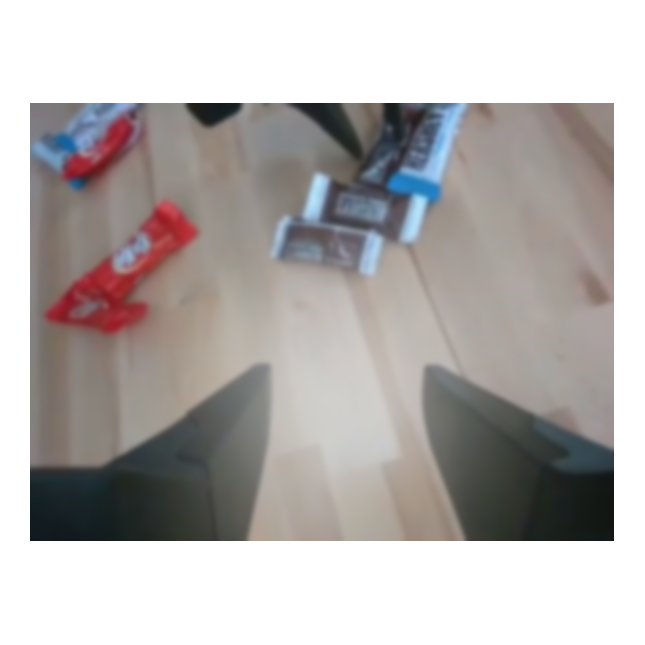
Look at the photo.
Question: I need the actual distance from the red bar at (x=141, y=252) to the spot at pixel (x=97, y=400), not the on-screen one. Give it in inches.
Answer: Approx. 4.4 inches.

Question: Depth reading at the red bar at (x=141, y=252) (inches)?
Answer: Approx. 11.4 inches.

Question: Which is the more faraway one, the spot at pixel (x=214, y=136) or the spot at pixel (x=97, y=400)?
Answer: The spot at pixel (x=214, y=136).

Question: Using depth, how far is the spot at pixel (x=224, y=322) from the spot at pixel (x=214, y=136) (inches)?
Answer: Approx. 6.8 inches.

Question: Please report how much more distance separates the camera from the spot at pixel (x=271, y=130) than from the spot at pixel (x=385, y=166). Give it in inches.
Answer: Approx. 2.2 inches.

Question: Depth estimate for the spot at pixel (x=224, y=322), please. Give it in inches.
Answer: Approx. 10.7 inches.

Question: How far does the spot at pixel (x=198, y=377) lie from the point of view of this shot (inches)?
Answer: Approx. 10.4 inches.

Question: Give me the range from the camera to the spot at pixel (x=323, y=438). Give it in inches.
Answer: Approx. 9.0 inches.

